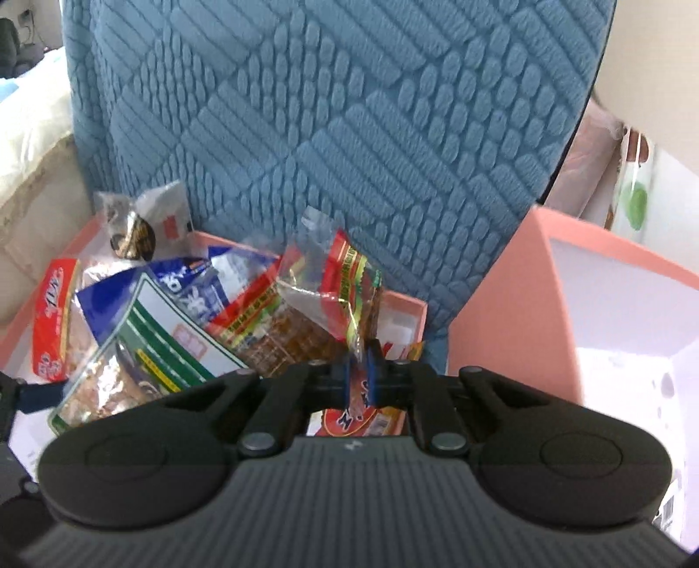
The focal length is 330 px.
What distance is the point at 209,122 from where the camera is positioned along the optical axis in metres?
0.142

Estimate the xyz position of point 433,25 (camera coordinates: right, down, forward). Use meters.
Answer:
(0.030, -0.093, 0.093)

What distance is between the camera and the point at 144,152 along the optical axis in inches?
6.59

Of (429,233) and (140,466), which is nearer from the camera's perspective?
(140,466)

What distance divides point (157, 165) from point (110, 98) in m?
0.062

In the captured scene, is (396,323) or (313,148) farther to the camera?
(396,323)

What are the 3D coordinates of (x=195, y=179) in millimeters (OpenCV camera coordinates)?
(-96, -56, 171)

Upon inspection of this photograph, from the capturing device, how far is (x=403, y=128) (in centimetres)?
12.9

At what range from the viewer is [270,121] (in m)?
0.135

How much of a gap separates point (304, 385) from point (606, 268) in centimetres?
16.4

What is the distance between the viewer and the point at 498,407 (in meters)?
0.064

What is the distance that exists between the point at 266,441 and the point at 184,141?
16.6 cm

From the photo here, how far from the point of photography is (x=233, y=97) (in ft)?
0.421

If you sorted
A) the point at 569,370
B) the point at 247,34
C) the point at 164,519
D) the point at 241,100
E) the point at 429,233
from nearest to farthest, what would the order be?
1. the point at 164,519
2. the point at 569,370
3. the point at 247,34
4. the point at 241,100
5. the point at 429,233

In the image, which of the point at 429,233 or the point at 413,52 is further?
the point at 429,233

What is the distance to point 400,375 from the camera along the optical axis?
96 millimetres

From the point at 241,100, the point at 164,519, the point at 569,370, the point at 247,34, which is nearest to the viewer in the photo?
the point at 164,519

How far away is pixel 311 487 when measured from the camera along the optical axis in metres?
0.043

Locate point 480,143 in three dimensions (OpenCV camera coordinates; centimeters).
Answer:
(5.5, -5.6, 12.6)

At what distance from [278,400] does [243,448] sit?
20 mm

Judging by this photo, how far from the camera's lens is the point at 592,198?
64.1 centimetres

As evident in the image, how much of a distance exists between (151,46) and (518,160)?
19.3 cm

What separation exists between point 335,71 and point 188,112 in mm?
84
